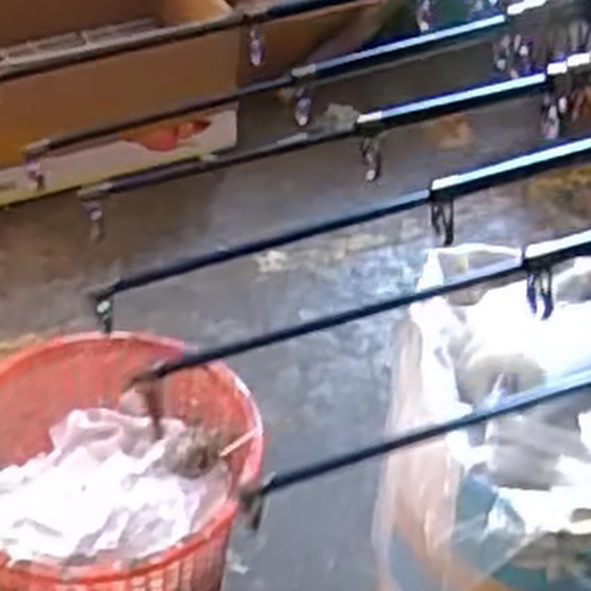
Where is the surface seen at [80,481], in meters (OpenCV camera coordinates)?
(-0.202, 0.175, 1.082)

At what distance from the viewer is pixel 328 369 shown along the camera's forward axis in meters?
1.447

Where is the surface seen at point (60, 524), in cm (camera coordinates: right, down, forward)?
(-21.2, 20.7, 104.2)

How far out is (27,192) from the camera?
5.520 feet

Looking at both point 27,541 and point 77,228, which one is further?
point 77,228

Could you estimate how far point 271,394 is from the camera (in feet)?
4.724

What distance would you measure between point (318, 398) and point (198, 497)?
370mm

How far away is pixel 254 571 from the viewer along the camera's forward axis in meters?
1.237

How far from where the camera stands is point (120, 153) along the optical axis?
1647mm

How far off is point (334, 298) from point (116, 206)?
0.350 meters

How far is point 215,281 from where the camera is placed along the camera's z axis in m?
1.538

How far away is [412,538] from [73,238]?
0.922 metres

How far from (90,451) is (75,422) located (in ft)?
0.115

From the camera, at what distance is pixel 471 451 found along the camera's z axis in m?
0.803

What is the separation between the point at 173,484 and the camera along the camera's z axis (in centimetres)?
107.2

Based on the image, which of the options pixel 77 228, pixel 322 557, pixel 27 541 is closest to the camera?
pixel 27 541

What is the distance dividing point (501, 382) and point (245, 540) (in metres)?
0.526

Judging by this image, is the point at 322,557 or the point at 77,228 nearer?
the point at 322,557

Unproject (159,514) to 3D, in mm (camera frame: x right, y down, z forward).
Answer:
(-121, 195, 1023)

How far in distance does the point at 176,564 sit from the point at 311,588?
29.4 centimetres

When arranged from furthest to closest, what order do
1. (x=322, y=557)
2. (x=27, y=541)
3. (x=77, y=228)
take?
(x=77, y=228) > (x=322, y=557) > (x=27, y=541)

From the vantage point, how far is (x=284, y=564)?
49.41 inches
